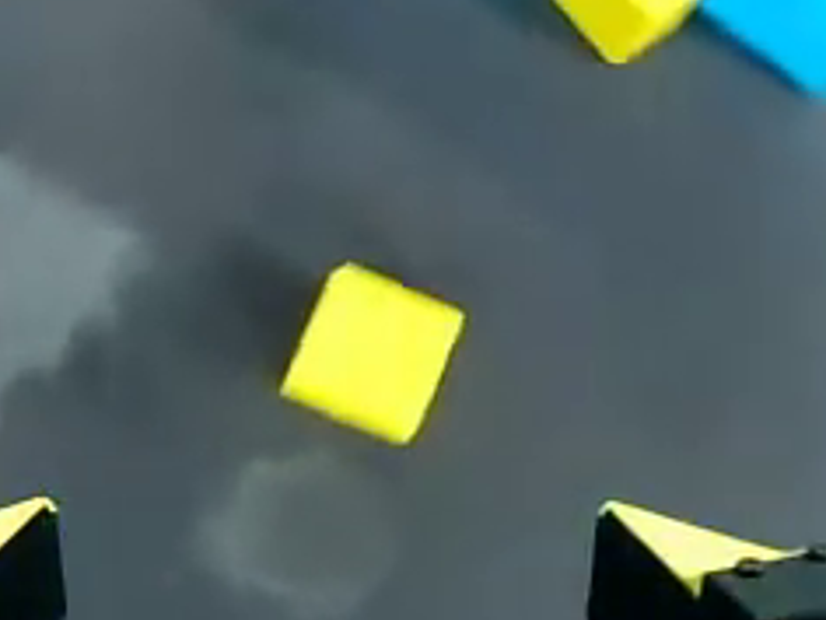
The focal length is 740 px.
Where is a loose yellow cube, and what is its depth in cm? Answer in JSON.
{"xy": [372, 352], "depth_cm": 15.9}
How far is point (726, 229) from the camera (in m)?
0.202
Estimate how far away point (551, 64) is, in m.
0.212
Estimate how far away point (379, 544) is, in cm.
17.8
